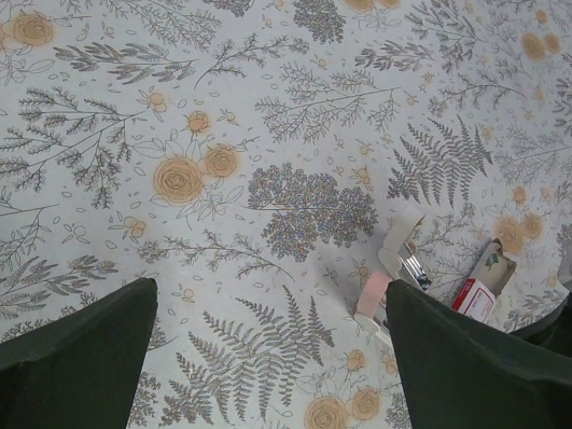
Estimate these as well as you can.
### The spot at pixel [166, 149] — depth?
Depth: 13.7 inches.

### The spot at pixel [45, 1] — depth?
Depth: 13.2 inches.

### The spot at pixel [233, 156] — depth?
Depth: 14.5 inches.

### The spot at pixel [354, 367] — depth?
Depth: 14.6 inches.

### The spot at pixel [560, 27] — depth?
Depth: 23.0 inches.

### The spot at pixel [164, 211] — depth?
Depth: 13.2 inches.

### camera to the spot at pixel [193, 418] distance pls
It's 12.3 inches away.

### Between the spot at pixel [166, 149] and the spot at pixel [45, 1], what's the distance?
Close to 5.9 inches.

